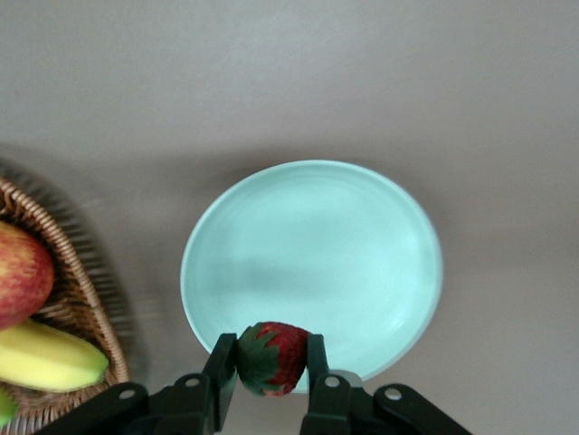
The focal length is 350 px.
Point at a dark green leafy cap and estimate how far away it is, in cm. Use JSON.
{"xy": [271, 356], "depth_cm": 13.8}
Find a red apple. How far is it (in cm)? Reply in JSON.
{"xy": [18, 271], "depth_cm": 21.7}
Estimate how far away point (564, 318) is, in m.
0.324
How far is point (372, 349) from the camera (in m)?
0.301
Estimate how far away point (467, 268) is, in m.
0.300
